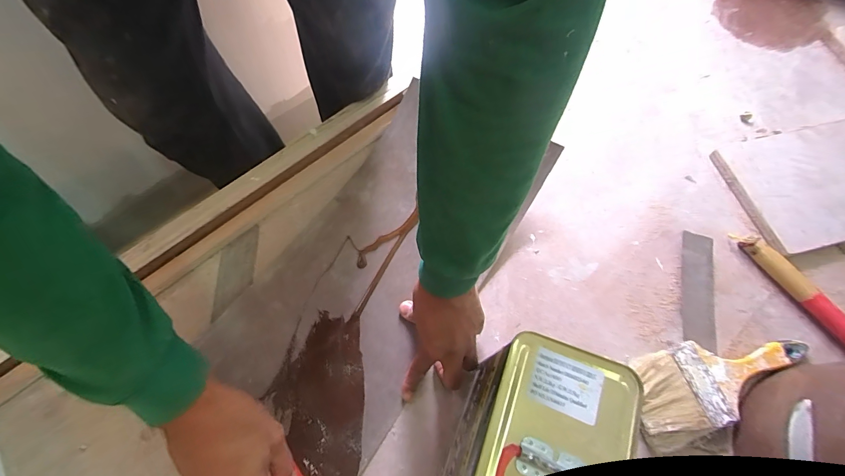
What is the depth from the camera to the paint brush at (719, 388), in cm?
45.0
